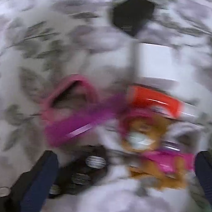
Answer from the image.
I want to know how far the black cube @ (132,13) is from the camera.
I'd estimate 19.9 centimetres.

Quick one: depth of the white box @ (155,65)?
Somewhere near 18.1 centimetres.

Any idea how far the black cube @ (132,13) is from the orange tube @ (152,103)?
I get 10.8 centimetres.

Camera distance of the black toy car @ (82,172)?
Roughly 14.4 centimetres from the viewpoint.

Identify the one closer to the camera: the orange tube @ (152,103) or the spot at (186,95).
That would be the orange tube @ (152,103).

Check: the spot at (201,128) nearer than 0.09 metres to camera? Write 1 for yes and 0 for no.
0

